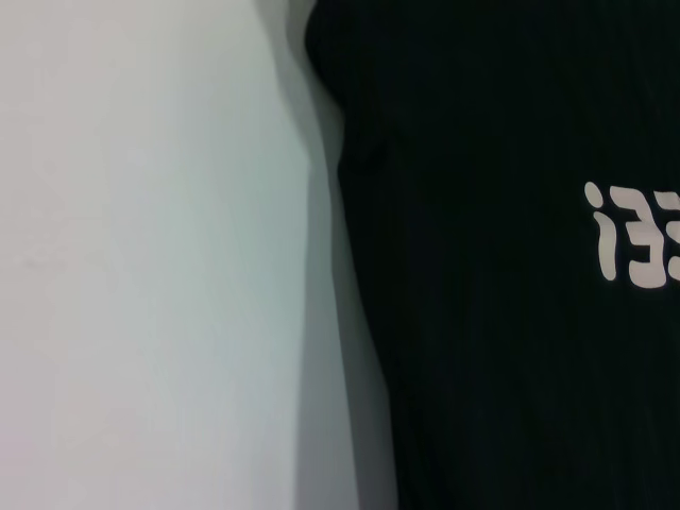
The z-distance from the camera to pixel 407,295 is 222mm.
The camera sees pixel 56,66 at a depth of 183mm.
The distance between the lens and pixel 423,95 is 263mm.
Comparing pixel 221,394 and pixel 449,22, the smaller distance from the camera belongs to pixel 221,394.
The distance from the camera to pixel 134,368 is 172mm.
